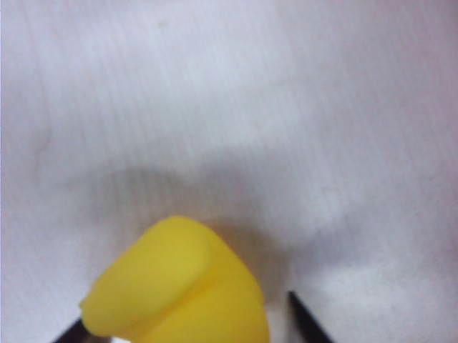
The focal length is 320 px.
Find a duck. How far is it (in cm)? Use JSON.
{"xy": [187, 285], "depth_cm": 7.8}
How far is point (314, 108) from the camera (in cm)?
10.2
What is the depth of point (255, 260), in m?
0.11
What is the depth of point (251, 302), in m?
0.09
